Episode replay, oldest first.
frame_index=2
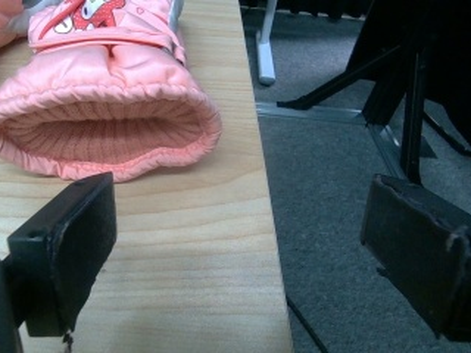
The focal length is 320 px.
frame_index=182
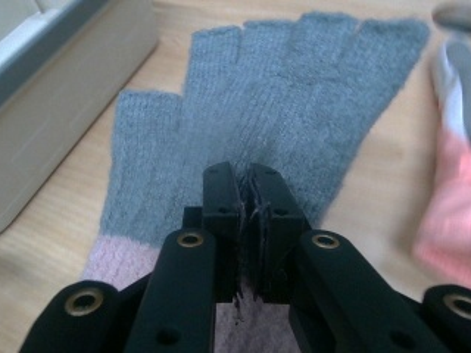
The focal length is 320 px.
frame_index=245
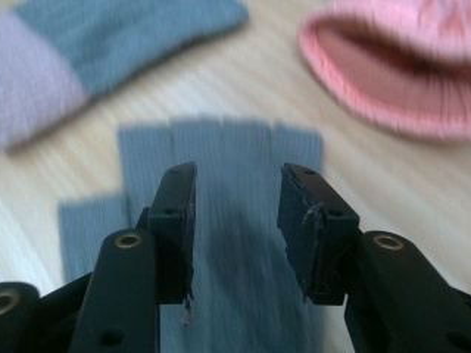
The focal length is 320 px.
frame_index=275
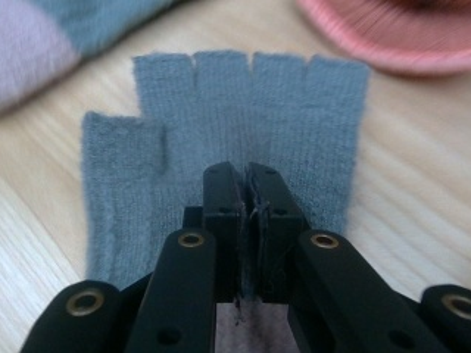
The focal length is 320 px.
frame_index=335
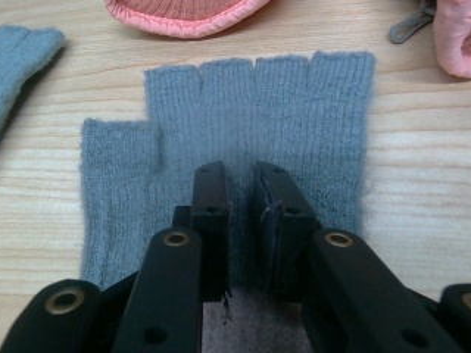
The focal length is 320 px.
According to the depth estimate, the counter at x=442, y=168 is 12.0 centimeters from the camera.
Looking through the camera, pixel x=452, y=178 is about 11.7 centimeters away.
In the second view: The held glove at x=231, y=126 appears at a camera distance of 11.8 centimeters.
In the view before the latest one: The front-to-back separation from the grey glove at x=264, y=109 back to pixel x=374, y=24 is 4.0 centimeters.
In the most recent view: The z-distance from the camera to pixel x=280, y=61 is 13.3 centimeters.
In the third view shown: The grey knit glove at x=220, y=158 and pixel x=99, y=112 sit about 7.0 centimeters from each other.
